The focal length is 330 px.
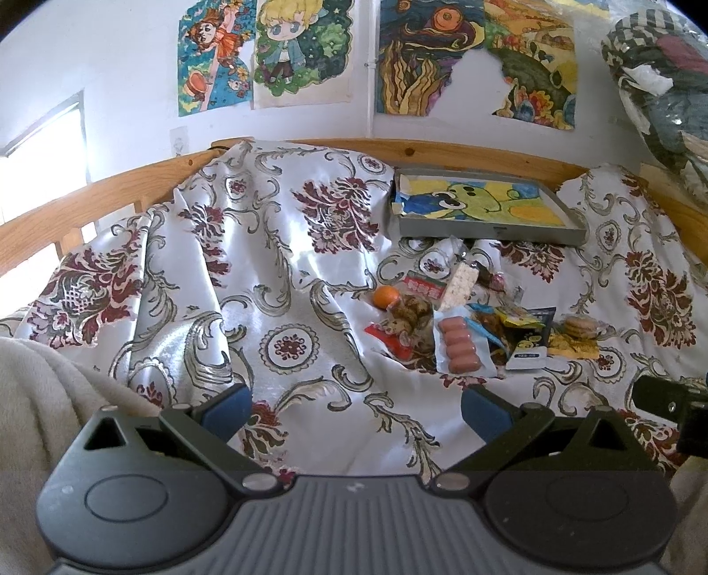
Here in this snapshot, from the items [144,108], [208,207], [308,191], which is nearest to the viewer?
[208,207]

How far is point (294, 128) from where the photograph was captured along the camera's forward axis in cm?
73.0

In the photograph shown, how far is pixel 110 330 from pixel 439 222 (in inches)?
18.56

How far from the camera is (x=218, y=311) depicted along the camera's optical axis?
0.297 meters

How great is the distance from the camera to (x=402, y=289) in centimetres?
45.4

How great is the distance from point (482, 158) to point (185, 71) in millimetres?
838

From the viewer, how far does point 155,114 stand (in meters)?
0.719

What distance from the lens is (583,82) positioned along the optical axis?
55.0 centimetres

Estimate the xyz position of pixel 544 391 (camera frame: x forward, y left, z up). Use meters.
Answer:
(0.283, -0.188, -0.084)

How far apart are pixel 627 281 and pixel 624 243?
83mm

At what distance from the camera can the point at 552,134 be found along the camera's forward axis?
650 mm

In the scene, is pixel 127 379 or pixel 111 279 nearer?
pixel 127 379

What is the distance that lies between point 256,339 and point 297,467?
0.152 metres

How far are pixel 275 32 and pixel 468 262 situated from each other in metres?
0.743

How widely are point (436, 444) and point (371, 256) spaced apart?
331 millimetres

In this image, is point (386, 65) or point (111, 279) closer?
point (111, 279)

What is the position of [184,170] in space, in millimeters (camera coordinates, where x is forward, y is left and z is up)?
(556, 349, 278)

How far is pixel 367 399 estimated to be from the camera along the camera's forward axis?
0.310 metres

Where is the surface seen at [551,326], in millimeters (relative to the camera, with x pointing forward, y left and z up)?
(375, -254, -25)

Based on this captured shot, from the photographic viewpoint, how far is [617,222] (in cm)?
44.7

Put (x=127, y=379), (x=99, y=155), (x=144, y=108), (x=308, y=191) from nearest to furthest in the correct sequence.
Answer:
(x=127, y=379) → (x=308, y=191) → (x=144, y=108) → (x=99, y=155)

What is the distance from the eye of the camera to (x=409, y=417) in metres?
0.276

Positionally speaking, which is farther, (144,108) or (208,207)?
(144,108)
